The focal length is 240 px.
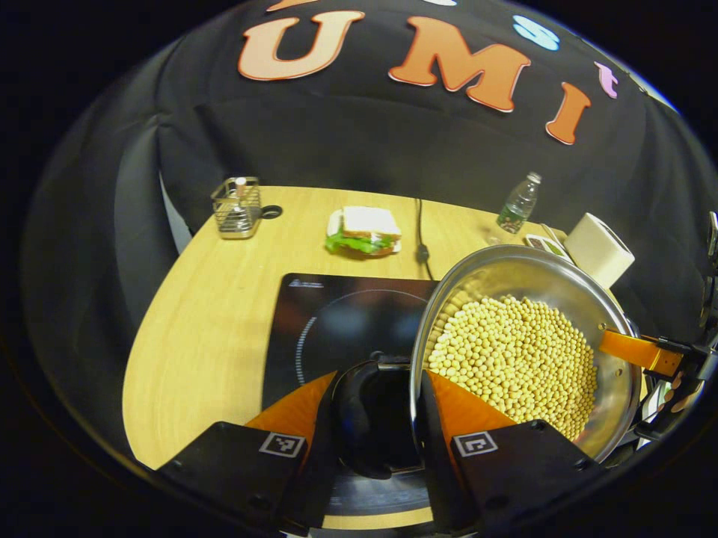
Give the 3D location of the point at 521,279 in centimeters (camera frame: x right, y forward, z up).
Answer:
(16.4, 20.3, -1.1)

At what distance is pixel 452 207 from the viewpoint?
2.203 ft

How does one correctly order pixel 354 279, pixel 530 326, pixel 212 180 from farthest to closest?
pixel 212 180, pixel 354 279, pixel 530 326

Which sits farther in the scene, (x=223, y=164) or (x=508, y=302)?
(x=223, y=164)

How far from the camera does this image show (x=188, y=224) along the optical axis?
727 millimetres

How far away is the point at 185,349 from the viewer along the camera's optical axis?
0.800ft

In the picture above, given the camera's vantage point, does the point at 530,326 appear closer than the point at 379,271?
Yes

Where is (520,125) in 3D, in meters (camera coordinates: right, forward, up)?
(0.457, 0.457, 0.484)

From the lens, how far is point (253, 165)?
0.602 m

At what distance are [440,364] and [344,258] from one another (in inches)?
11.90

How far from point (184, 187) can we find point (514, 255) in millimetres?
915

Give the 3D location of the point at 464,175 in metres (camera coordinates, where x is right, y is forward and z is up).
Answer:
(0.313, 0.622, 0.322)

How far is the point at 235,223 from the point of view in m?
0.413

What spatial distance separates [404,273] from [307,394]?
33.6 centimetres

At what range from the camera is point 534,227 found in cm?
67.5

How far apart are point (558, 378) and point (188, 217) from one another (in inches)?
41.36

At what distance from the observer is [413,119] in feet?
1.634

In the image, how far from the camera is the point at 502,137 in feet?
1.649

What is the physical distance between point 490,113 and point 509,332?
0.655 metres

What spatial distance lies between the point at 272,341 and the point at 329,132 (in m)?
0.579

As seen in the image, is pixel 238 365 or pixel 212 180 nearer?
pixel 238 365

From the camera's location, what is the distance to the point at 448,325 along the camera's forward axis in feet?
0.605

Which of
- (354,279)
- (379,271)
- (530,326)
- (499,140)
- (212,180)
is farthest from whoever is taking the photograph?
(212,180)
